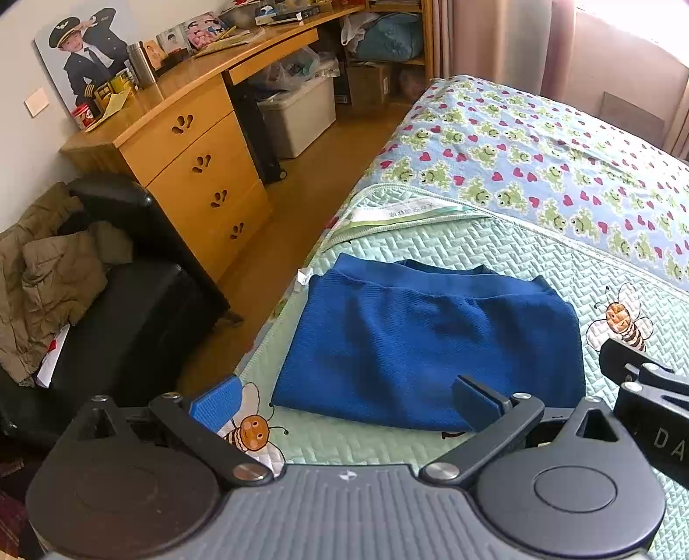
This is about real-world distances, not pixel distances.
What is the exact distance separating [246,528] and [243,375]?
0.458m

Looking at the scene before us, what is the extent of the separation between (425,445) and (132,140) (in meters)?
0.929

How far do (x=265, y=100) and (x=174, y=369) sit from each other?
128.7 cm

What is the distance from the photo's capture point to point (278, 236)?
1.296m

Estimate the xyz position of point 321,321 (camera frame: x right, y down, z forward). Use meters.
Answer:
(-0.033, 0.059, 0.465)

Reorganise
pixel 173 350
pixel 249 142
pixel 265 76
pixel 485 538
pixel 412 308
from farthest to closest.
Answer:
pixel 265 76
pixel 249 142
pixel 173 350
pixel 412 308
pixel 485 538

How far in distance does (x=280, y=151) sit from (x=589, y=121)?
1.441m

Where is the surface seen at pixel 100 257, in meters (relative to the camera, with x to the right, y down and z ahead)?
(-0.719, -0.078, 0.771)

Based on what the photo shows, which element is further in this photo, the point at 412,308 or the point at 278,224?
the point at 278,224

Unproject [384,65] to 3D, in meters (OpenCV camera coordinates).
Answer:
(0.217, -1.182, 1.522)

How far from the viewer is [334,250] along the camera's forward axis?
0.567 m

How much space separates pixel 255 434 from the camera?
405 mm

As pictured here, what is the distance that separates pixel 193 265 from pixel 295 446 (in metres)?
0.613

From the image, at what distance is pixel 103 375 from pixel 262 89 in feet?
4.797

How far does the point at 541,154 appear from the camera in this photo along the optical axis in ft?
2.324

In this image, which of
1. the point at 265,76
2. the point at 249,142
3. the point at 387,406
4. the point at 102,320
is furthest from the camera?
the point at 265,76

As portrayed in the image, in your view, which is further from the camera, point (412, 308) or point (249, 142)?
point (249, 142)

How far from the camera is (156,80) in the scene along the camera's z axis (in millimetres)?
912

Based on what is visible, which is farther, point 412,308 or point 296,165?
point 296,165

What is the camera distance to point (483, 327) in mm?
443

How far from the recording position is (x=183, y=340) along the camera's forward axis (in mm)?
877

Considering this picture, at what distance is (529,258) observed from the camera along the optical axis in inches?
20.62

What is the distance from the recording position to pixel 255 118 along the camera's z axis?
119.9 cm
